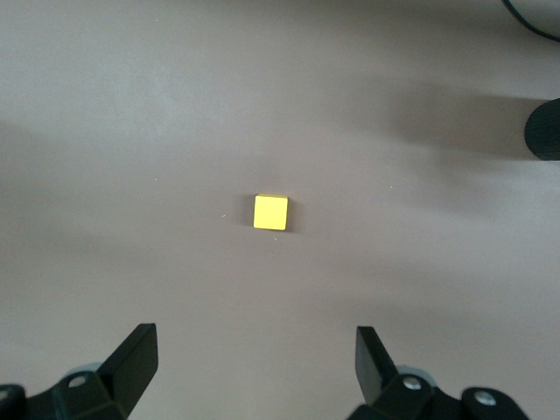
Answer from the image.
**How much more must the gripper move forward for its fingers to be level with the block at [270, 212] (inches)? No need to be exact. Tell me briefly.**
About 14 inches, forward only.

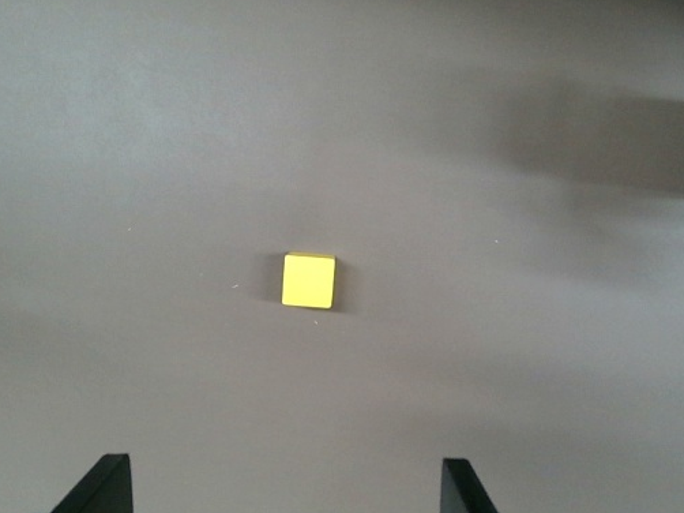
**How much more must the gripper move forward for its fingers to be level with the yellow block at [308, 281] (inches)? No need to be exact. Tell me briefly.**
About 14 inches, forward only.

